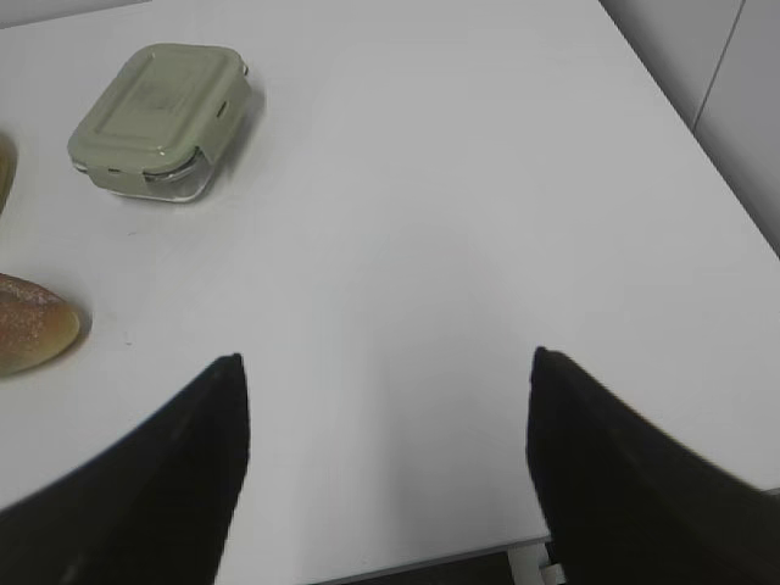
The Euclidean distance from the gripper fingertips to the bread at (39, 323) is 13 inches.
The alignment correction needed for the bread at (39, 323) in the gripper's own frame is 8 inches to the left and 4 inches down.
